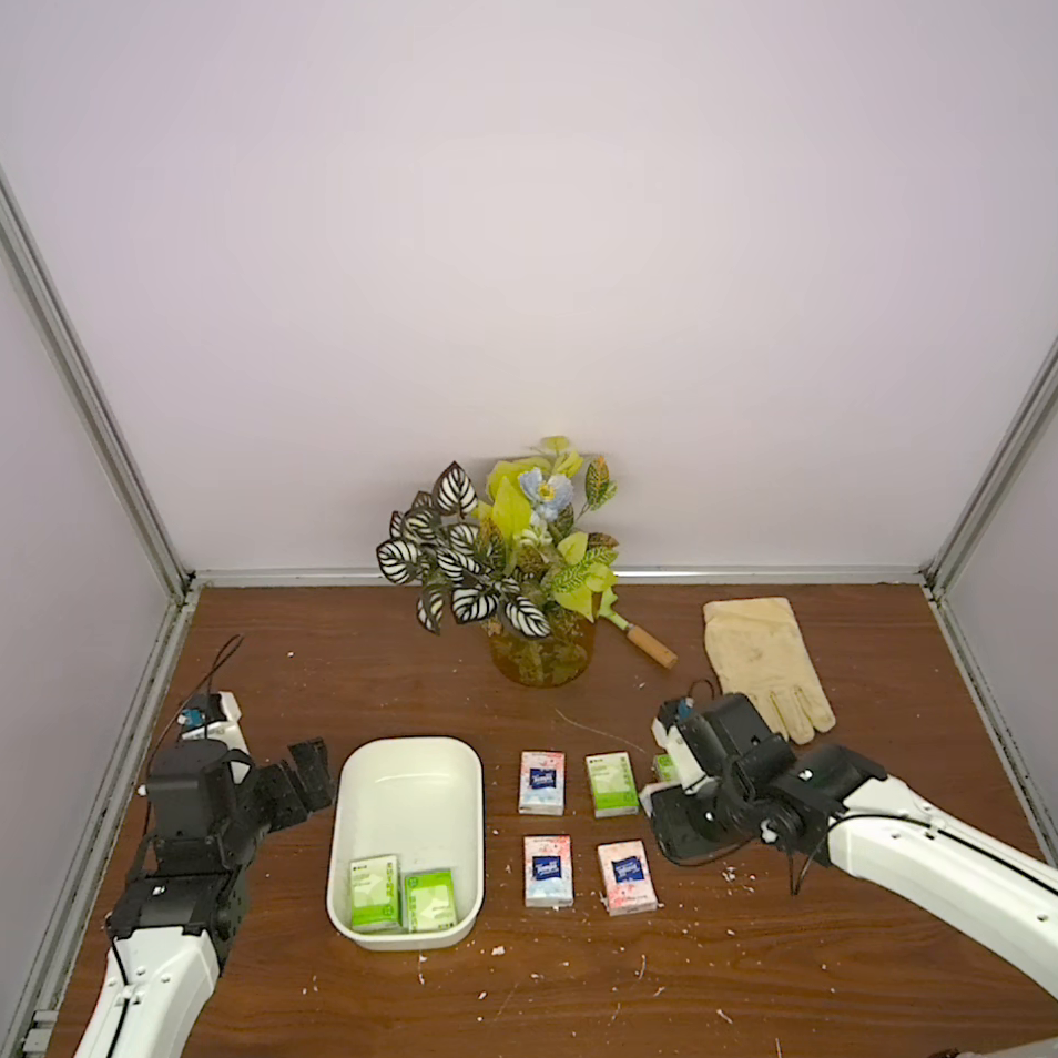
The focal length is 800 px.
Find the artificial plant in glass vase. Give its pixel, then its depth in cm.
(517, 555), 94.5 cm
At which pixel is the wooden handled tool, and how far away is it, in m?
(652, 649), 1.128 m
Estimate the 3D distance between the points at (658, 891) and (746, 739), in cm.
32.5
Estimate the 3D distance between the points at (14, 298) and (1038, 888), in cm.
110.1
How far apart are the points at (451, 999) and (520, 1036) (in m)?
0.081
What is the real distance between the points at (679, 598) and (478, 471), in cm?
37.1
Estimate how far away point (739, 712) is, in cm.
65.3
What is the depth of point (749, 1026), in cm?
82.6
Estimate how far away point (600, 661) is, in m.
1.129
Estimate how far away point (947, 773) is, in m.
1.030
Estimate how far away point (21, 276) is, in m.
0.883
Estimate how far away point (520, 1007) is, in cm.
83.7
